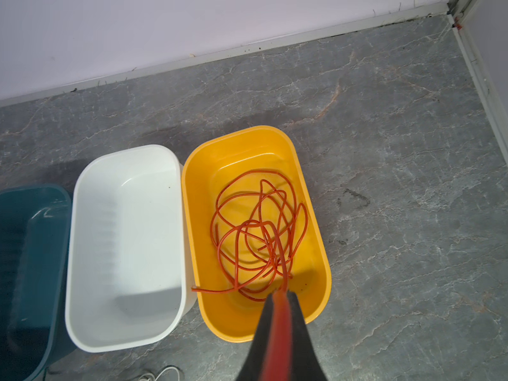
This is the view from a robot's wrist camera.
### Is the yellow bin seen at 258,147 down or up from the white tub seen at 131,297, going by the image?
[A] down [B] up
B

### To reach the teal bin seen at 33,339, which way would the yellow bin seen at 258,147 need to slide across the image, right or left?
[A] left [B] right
A

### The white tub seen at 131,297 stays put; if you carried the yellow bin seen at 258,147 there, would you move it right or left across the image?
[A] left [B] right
A

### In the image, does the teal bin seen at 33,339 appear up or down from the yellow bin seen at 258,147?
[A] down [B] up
A

